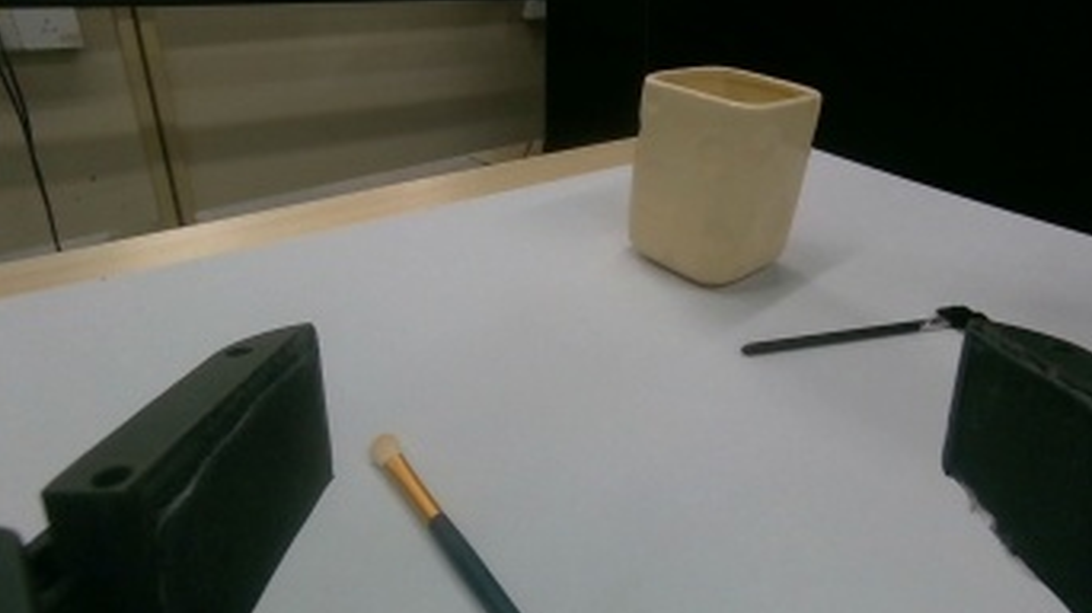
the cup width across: 0.09 m
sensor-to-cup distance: 0.36 m
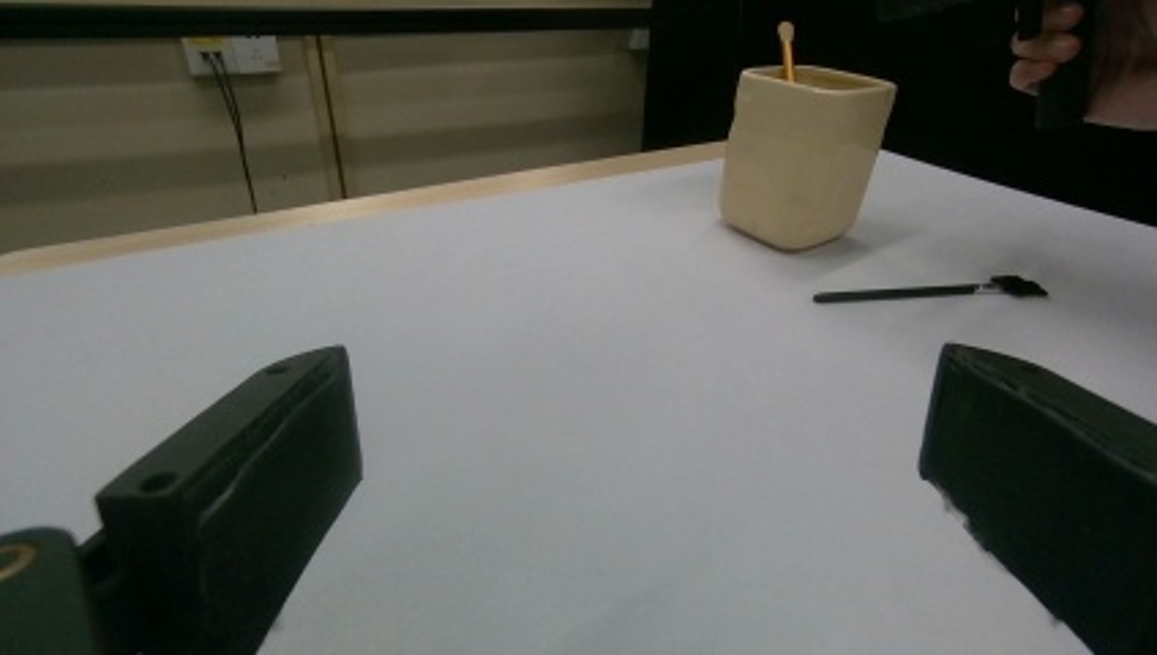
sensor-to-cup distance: 0.37 m
